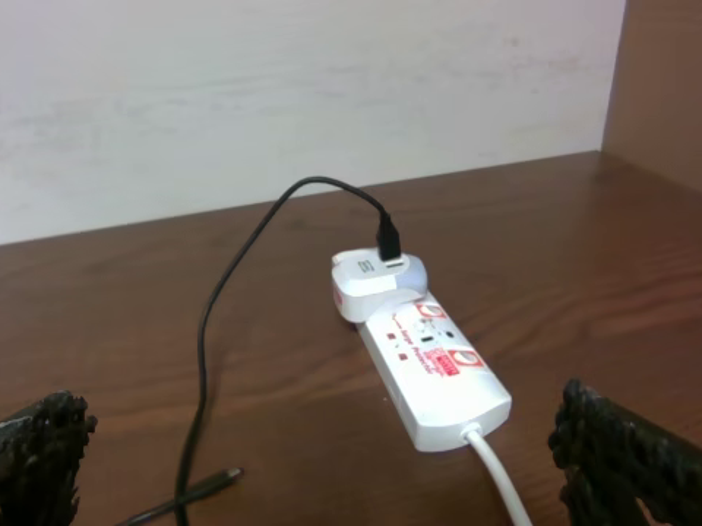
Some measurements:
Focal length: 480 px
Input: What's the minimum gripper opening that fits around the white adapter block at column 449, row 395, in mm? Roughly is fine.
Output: 63 mm
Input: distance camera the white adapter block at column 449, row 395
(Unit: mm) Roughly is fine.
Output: 283 mm
